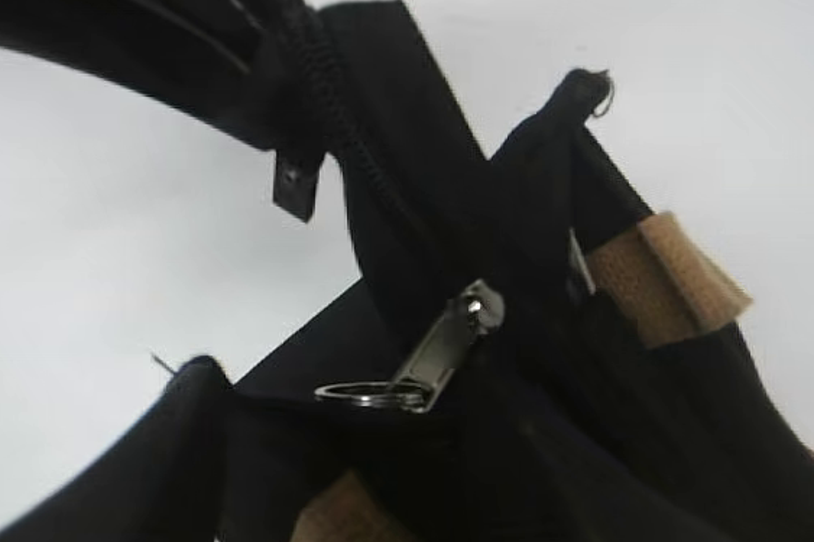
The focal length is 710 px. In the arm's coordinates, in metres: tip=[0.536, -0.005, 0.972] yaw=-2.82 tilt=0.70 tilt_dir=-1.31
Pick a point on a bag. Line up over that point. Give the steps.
Bag: pixel (522, 442)
Going straight down, the gripper lands at: (317, 451)
Offset right in the image ≈ 0.021 m
Offset up in the image ≈ -0.005 m
Image right, in the arm's axes = (cos(yaw), sin(yaw)) = (cos(-2.82), sin(-2.82)) = (-0.949, -0.316)
Image up, in the arm's axes = (-sin(yaw), cos(yaw)) = (0.316, -0.949)
Move = offset right × image right + offset up × image up = 0.021 × (-0.949, -0.316) + (-0.005) × (0.316, -0.949) = (-0.022, -0.002) m
New position = tip + move = (0.536, -0.005) + (-0.022, -0.002) = (0.514, -0.007) m
Distance to move = √((-0.022)² + (-0.002)²) = 0.022 m
Lined up before moving (within 0.02 m)? 0.022 ≥ 0.02, so no
